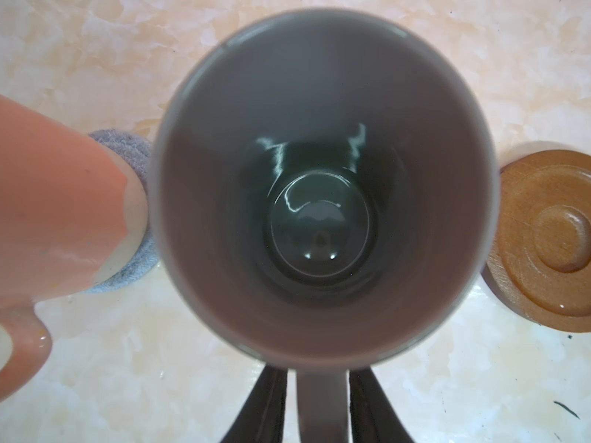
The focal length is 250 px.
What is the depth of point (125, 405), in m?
0.160
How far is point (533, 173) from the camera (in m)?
0.164
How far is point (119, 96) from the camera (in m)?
0.186
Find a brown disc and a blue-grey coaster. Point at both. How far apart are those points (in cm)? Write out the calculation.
Brown disc: at (570, 270), depth: about 16.0 cm
Blue-grey coaster: at (129, 145), depth: about 17.4 cm
Gap in the image plane: about 30.6 cm
Depth gap = 17.4 - 16.0 = 1.4 cm
Straight-line distance = sqrt(gap in the image plane^2 + depth gap^2) = sqrt(30.6^2 + 1.4^2) = 30.6 cm
